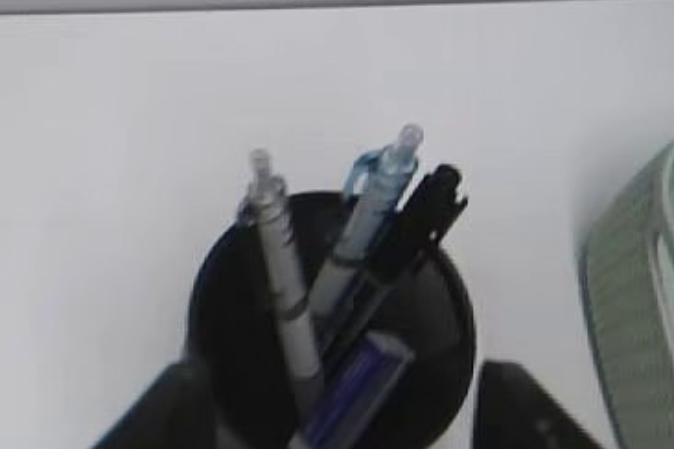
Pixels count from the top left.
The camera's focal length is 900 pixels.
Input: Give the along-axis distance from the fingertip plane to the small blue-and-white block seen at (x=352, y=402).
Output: 0.109 metres forward.
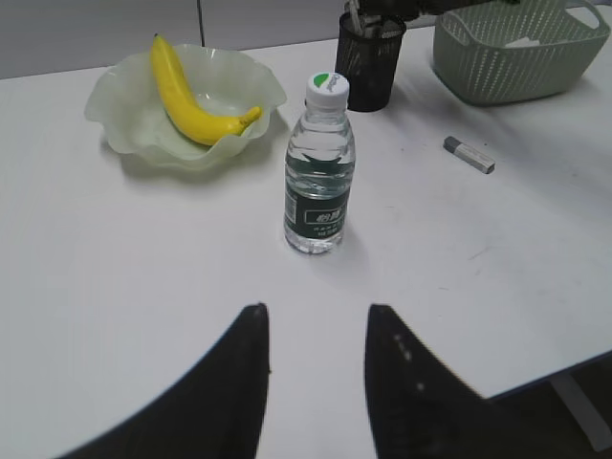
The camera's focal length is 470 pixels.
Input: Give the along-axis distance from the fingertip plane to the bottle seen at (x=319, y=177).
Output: 0.262 metres forward.
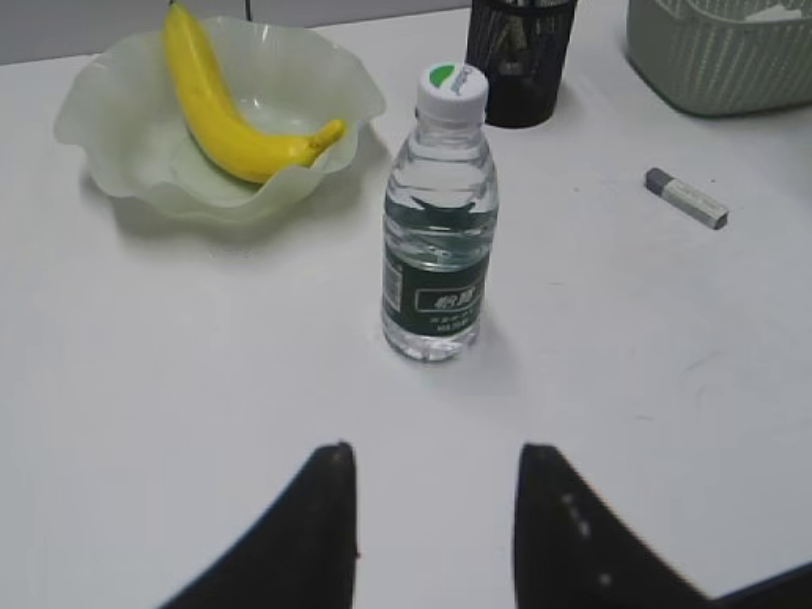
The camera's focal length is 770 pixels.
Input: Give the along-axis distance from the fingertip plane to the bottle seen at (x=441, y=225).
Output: 0.260 metres forward.
